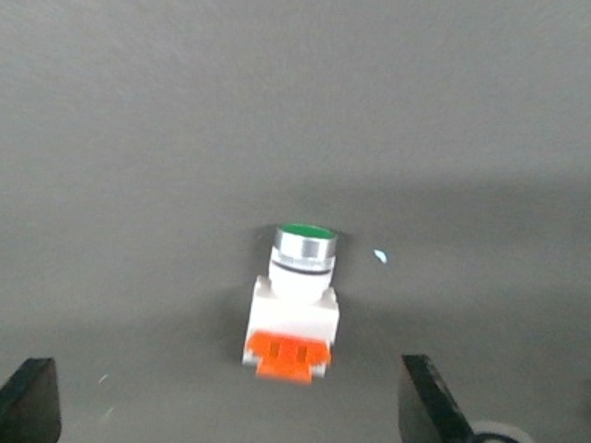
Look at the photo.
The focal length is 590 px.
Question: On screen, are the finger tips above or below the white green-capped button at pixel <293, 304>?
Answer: Below.

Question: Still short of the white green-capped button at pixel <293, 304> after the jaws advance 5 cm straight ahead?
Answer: Yep.

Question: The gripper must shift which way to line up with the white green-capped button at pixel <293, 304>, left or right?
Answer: right

